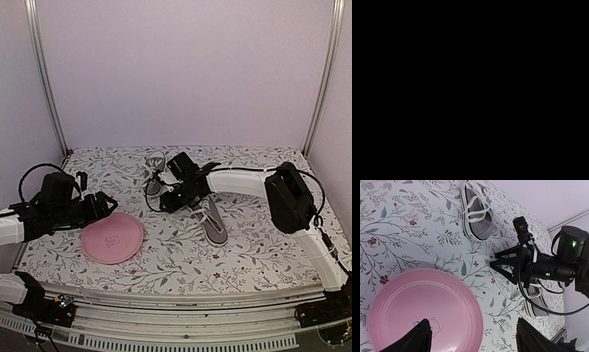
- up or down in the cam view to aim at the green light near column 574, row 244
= up
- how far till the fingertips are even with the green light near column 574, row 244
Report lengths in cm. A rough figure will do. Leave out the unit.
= 10
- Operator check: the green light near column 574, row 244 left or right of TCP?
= right
